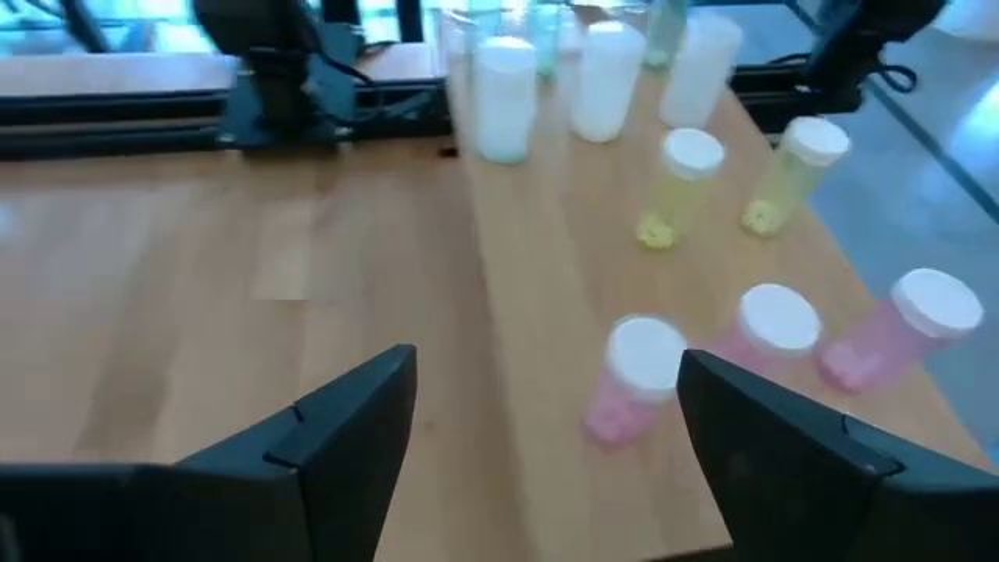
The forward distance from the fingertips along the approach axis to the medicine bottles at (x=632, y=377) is 4cm.
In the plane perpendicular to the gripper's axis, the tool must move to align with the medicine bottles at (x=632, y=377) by 3cm right and 3cm down.
